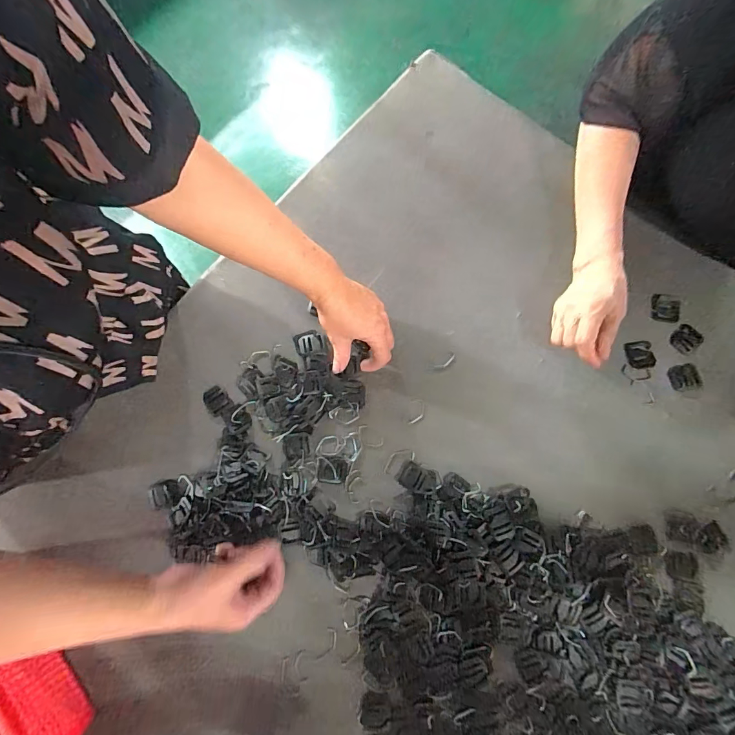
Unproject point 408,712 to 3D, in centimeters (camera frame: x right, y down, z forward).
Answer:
(4.5, 37.8, 43.8)

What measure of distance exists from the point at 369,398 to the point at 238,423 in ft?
0.551

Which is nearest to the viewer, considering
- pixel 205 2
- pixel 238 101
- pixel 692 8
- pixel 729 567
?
pixel 692 8

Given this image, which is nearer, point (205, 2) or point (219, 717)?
point (219, 717)

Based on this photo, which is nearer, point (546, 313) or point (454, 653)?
point (454, 653)

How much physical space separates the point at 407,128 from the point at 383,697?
736mm

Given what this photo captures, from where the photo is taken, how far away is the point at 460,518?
1.524 feet

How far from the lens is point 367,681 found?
1.476ft

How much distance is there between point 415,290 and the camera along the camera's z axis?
53.4 cm

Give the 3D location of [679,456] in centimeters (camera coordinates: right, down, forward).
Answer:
(37.9, 10.9, 48.6)

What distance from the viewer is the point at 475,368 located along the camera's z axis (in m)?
0.513

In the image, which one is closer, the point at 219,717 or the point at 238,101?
the point at 219,717

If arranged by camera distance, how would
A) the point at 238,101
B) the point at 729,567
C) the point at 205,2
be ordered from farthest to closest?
the point at 205,2 > the point at 238,101 > the point at 729,567

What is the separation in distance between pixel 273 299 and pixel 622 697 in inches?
24.07

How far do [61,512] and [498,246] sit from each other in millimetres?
644

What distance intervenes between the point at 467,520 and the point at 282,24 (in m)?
1.781

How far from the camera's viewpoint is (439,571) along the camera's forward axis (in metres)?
0.451

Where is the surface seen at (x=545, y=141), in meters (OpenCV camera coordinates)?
(0.244, -0.310, 0.548)

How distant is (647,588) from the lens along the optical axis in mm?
453

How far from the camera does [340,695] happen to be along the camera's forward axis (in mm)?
446

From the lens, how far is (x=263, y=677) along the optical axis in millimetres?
458

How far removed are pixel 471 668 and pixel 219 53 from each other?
1.809 meters

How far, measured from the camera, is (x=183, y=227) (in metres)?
0.349
